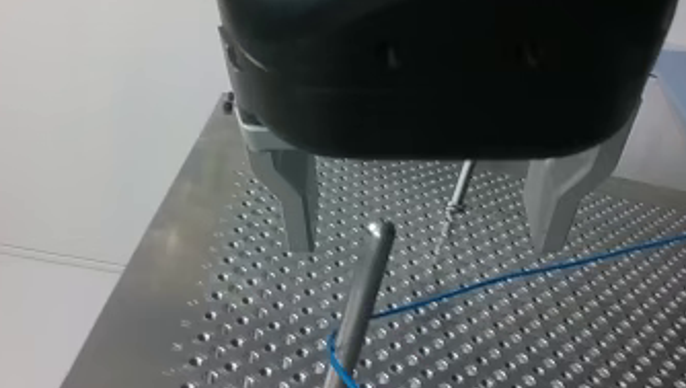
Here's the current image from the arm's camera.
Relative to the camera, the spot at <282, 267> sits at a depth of 45.7 cm.
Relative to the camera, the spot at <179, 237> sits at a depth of 46.3 cm.
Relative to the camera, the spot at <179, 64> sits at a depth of 115.7 cm.
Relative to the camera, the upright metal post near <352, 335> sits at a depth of 25.2 cm.
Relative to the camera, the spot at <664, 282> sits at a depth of 55.3 cm.
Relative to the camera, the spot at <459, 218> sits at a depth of 57.7 cm.
